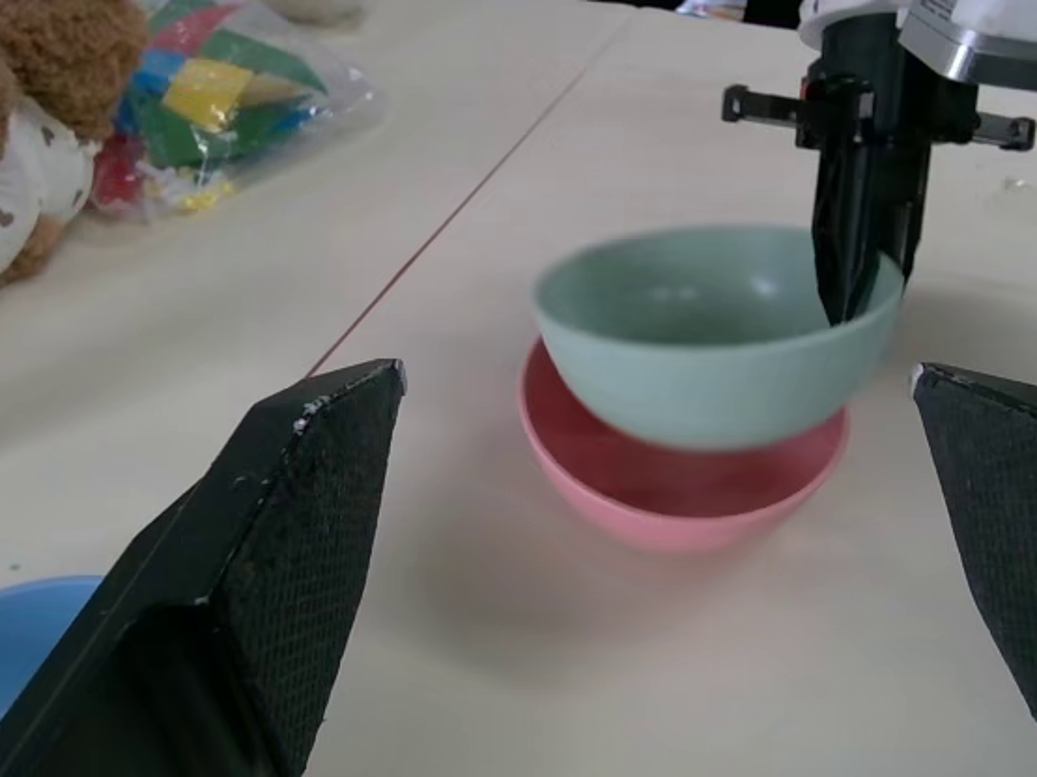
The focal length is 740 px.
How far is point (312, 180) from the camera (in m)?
0.47
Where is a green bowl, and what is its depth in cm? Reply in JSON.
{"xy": [729, 292], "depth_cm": 29.3}
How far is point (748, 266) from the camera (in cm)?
28.9
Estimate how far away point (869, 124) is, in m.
0.24
